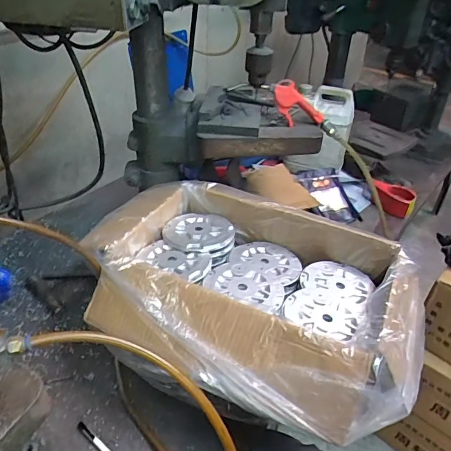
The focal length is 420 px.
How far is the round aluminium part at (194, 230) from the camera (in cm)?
82.0
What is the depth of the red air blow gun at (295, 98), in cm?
88.8
